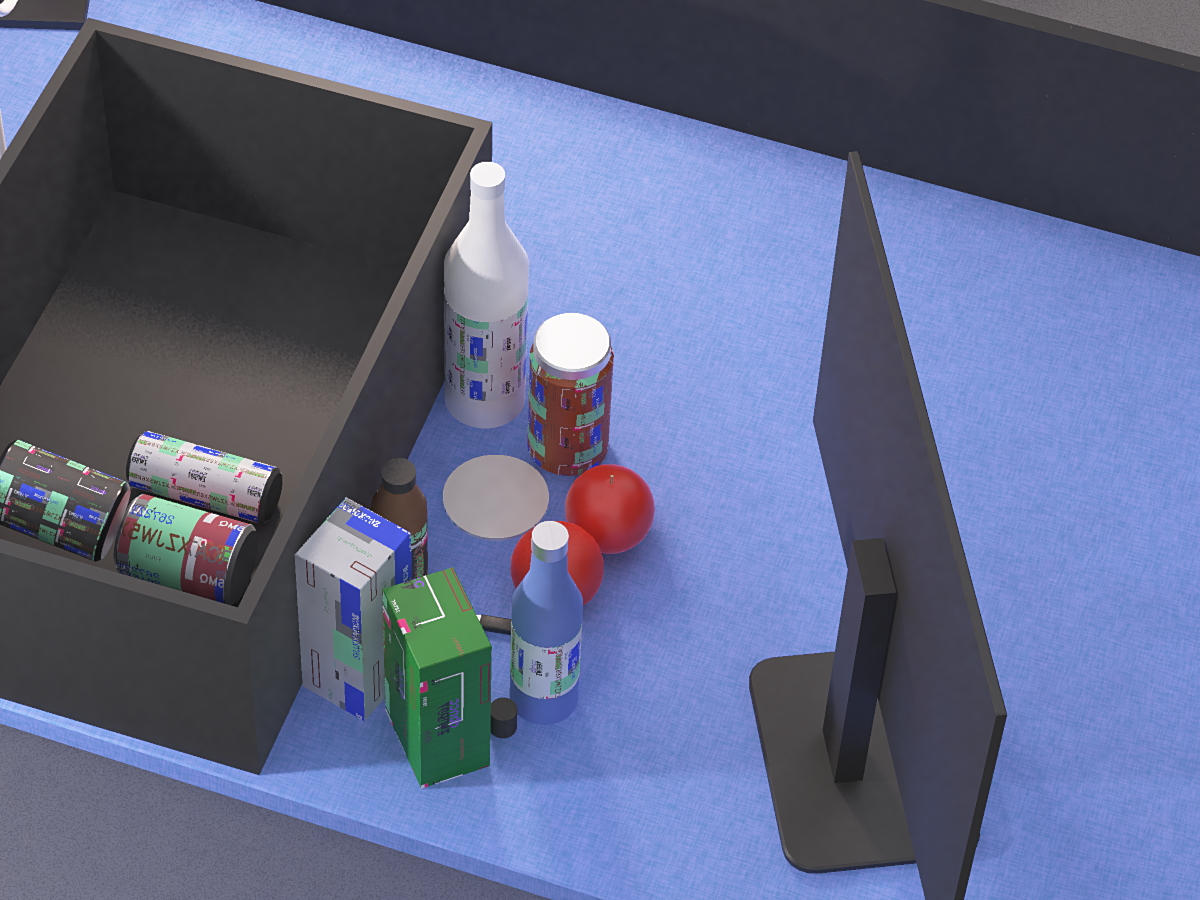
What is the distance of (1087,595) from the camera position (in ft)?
9.659

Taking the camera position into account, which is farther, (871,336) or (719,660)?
(719,660)

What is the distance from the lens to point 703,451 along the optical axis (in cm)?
303.3

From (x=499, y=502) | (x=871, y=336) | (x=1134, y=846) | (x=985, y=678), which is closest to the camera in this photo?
(x=985, y=678)

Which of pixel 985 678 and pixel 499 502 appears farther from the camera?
pixel 499 502

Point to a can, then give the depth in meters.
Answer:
[186, 549], 2.852 meters

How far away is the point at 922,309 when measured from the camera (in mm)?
3154

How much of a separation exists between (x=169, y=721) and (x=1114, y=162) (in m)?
1.072

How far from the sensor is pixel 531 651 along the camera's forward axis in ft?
9.036

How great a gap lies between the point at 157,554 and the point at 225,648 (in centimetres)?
22.7

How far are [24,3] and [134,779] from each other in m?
0.864

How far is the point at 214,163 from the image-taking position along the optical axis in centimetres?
313.2

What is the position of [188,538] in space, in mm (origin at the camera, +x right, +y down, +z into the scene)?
(-359, 77, 2854)

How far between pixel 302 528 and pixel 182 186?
58.4 centimetres

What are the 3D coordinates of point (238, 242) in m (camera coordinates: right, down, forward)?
(-0.351, -0.202, 3.174)

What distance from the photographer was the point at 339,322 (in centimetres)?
311.3

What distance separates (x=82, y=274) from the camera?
123.64 inches

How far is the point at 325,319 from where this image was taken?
3.115m

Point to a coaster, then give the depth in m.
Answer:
(495, 497), 2.985 m
